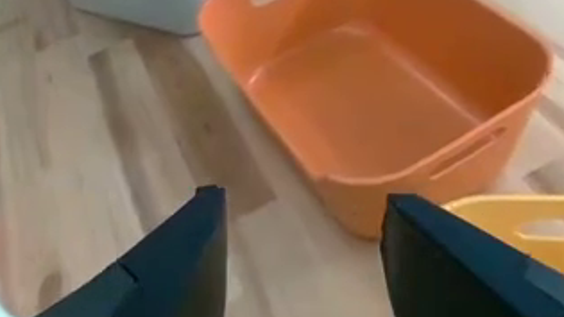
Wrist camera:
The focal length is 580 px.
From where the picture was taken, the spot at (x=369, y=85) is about 423 millimeters away.
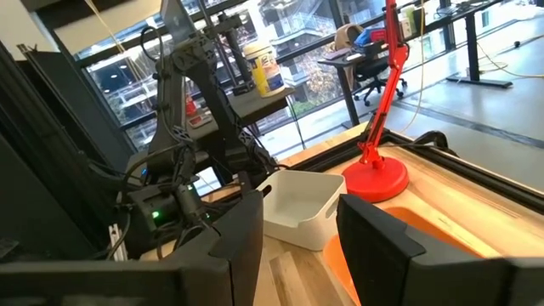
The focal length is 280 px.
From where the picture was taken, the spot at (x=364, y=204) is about 91 millimeters away.
